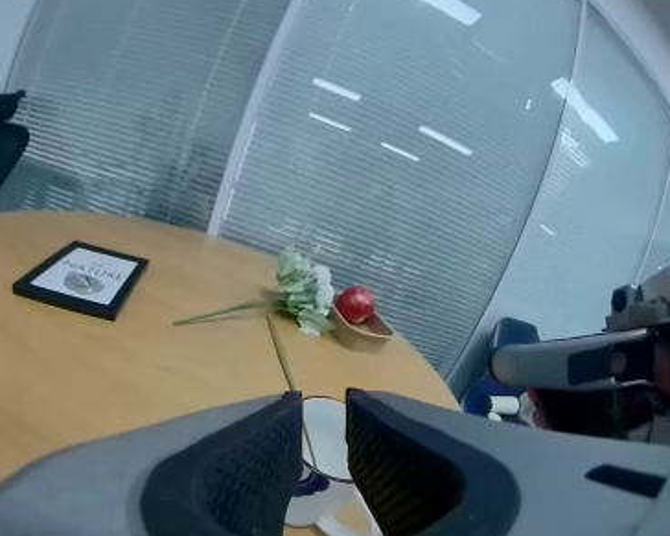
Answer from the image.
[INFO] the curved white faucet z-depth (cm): not visible
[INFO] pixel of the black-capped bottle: not visible
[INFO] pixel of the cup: (328, 455)
